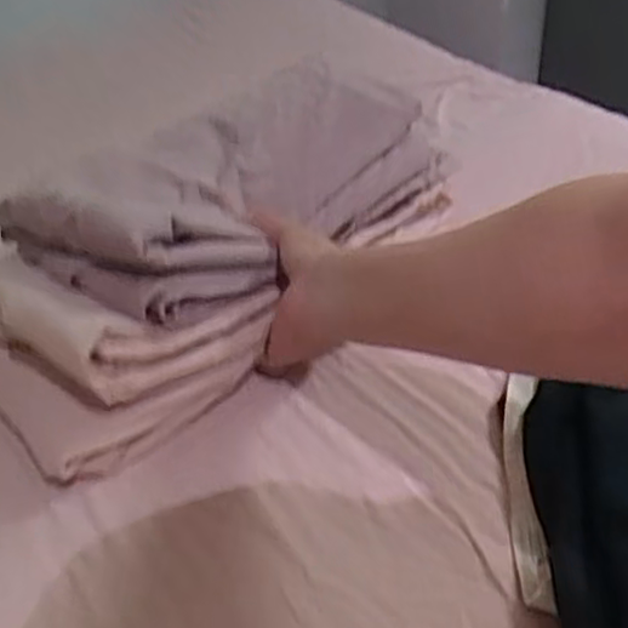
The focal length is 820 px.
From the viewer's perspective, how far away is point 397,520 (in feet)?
1.650

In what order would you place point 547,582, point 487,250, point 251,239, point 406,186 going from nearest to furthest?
point 487,250
point 547,582
point 251,239
point 406,186

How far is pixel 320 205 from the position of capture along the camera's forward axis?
59.1 centimetres

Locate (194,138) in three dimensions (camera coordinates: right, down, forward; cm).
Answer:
(-9.3, -13.7, 63.6)

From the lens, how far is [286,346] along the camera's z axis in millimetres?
547

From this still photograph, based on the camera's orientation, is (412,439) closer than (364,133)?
Yes

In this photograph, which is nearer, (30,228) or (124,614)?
(124,614)

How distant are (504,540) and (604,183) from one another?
0.809 feet

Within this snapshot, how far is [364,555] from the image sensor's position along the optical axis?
1.599 ft

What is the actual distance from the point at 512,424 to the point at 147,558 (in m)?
0.247

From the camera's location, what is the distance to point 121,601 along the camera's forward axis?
0.475m

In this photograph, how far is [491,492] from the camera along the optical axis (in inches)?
20.14

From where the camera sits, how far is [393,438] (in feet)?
1.799

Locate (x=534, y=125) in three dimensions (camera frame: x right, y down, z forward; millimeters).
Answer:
(225, -193, 834)

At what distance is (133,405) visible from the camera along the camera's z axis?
0.531 metres

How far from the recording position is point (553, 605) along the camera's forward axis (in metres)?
0.450

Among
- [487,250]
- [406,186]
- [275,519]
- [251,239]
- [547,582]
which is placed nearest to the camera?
[487,250]

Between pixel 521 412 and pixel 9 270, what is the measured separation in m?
0.380

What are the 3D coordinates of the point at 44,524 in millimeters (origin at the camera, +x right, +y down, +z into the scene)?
(-172, 134, 520)

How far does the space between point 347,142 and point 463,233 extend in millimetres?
207

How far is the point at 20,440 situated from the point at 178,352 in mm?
126

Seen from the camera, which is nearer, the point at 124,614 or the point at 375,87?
the point at 124,614

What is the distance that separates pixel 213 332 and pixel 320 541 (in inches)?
6.12
